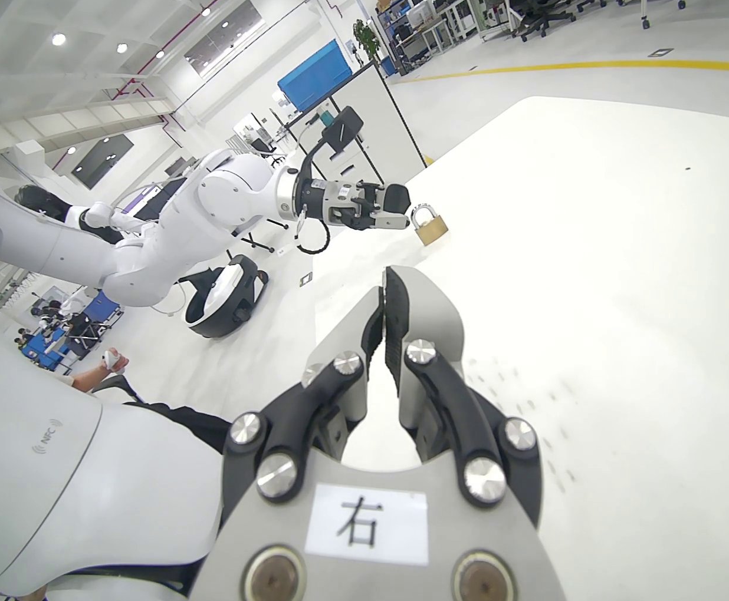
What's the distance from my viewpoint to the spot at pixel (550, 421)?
20.8 cm from the camera.
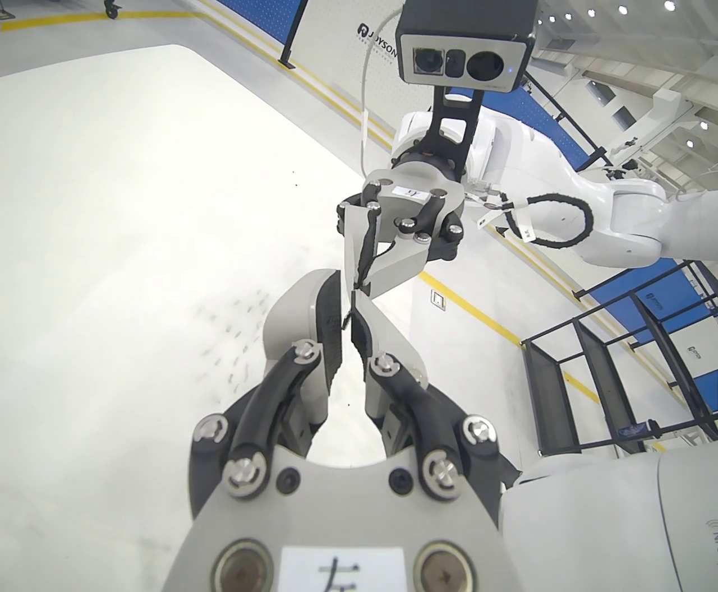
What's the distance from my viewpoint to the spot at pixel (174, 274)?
24.9 cm from the camera.
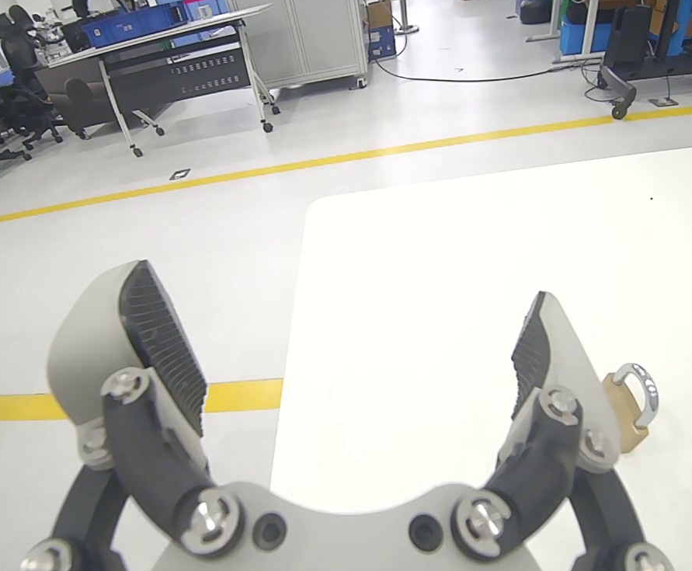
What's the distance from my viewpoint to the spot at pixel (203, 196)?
204.9 cm from the camera.
